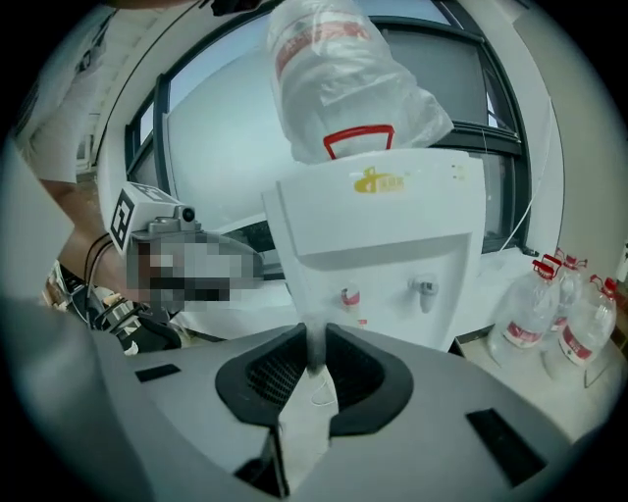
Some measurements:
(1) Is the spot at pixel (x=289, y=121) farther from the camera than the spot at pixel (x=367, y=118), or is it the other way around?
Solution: the spot at pixel (x=289, y=121)
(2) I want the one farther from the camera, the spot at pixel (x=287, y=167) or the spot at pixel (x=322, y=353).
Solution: the spot at pixel (x=287, y=167)
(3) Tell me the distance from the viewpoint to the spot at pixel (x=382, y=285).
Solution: around 221 millimeters
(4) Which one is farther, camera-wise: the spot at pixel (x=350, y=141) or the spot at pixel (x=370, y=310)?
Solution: the spot at pixel (x=370, y=310)
